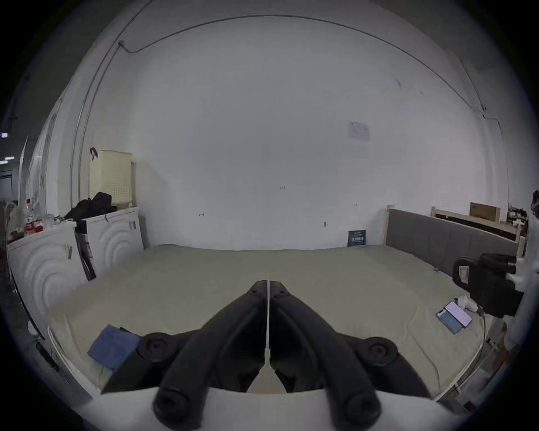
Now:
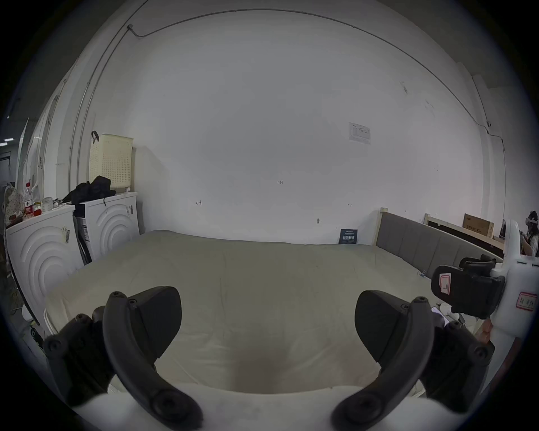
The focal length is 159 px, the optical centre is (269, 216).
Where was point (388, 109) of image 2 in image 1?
[385, 104]
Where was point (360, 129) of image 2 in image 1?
[359, 127]
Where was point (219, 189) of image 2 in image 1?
[221, 199]
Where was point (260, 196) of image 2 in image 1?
[264, 203]
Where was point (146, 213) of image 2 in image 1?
[149, 228]
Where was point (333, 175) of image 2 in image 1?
[335, 176]
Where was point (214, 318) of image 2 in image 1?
hidden
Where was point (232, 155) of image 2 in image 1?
[232, 164]
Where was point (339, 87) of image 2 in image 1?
[333, 87]
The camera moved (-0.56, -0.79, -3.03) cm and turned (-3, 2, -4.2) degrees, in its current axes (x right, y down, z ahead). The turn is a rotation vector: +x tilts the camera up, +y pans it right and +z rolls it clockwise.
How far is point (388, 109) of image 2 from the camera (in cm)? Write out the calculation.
In image 1: (385, 104)
Lens distortion: too large to triangulate
Estimated depth ≈ 103.8 cm
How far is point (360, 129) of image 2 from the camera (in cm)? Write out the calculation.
In image 1: (359, 127)
Lens distortion: too large to triangulate
Estimated depth ≈ 109.9 cm
